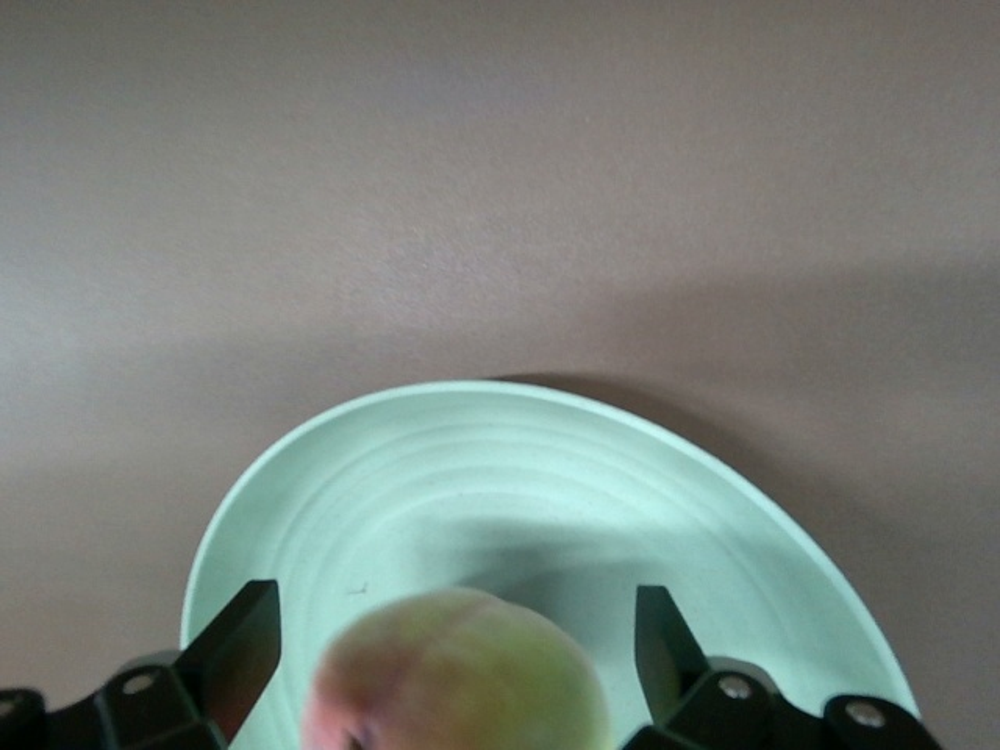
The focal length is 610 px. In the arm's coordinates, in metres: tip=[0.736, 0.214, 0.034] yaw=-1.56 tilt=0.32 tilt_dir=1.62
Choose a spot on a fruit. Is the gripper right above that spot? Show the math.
Fruit: at (453, 667)
Going straight down, the gripper lands at: (464, 597)
Offset right in the image ~ 0.008 m
Offset up in the image ~ -0.003 m
Image right, in the arm's axes = (cos(yaw), sin(yaw)) = (cos(-1.56), sin(-1.56)) = (0.011, -1.000)
Image up, in the arm's axes = (-sin(yaw), cos(yaw)) = (1.000, 0.011)
Move = offset right * image right + offset up * image up = 0.008 * (0.011, -1.000) + (-0.003) * (1.000, 0.011) = (-0.003, -0.008) m
Target = tip + move = (0.736, 0.214) + (-0.003, -0.008) = (0.733, 0.206) m
Distance to move = sqrt((-0.003)**2 + (-0.008)**2) = 0.009 m
Lined up (within 0.02 m)? 0.009 < 0.02, so yes
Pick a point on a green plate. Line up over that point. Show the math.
Green plate: at (547, 499)
Going straight down, the gripper lands at: (464, 597)
Offset right in the image ~ 0.015 m
Offset up in the image ~ 0.019 m
Image right, in the arm's axes = (cos(yaw), sin(yaw)) = (cos(-1.56), sin(-1.56)) = (0.011, -1.000)
Image up, in the arm's axes = (-sin(yaw), cos(yaw)) = (1.000, 0.011)
Move = offset right * image right + offset up * image up = 0.015 * (0.011, -1.000) + 0.019 * (1.000, 0.011) = (0.019, -0.015) m
Target = tip + move = (0.736, 0.214) + (0.019, -0.015) = (0.755, 0.199) m
Distance to move = sqrt(0.019**2 + (-0.015)**2) = 0.024 m
Lined up to begin with (within 0.02 m)? 0.024 >= 0.02, so no
